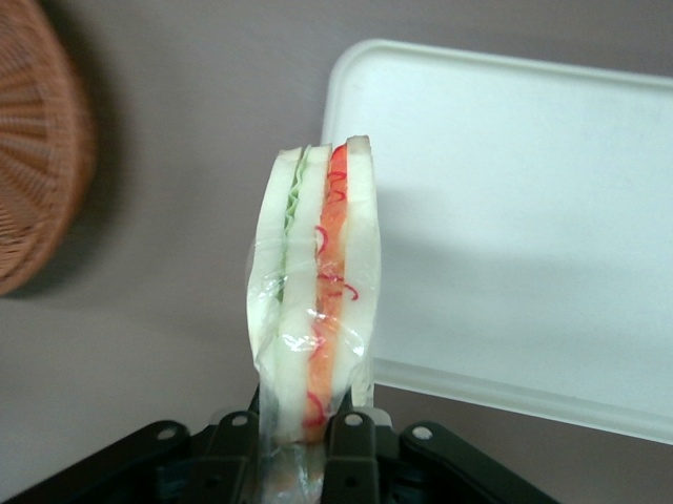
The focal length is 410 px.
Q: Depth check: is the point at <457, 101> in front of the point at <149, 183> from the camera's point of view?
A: yes
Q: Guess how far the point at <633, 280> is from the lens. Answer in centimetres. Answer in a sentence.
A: The range from the camera to the point at <633, 280> is 31.0 centimeters.
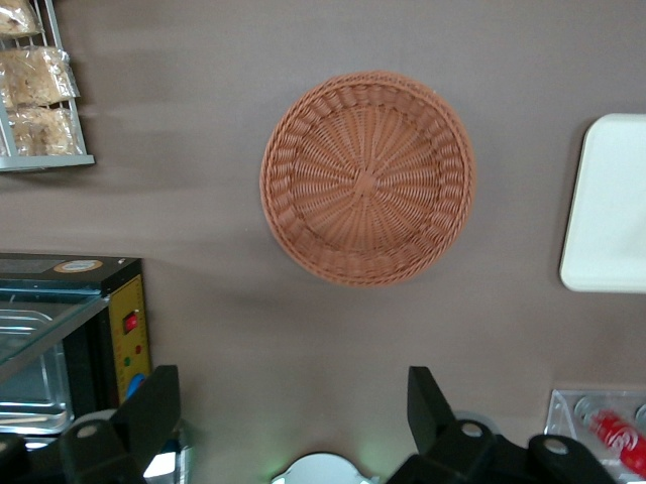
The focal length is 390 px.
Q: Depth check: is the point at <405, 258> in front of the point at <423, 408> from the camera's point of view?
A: no
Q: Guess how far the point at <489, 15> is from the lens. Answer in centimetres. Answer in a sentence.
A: The range from the camera to the point at <489, 15> is 53.0 centimeters.
